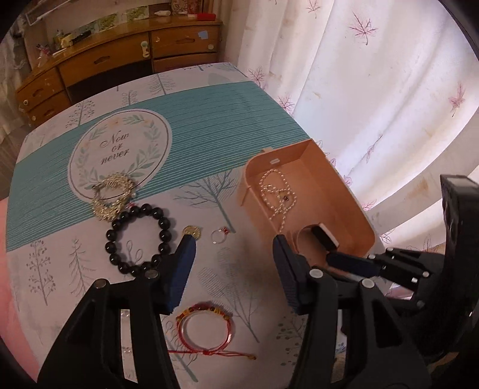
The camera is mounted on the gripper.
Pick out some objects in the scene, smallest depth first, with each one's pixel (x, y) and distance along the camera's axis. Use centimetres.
gold bracelet: [102, 211], 19.5 cm
black bead bracelet: [125, 217], 19.8 cm
pearl necklace: [283, 195], 25.1 cm
orange plastic box: [323, 197], 26.1 cm

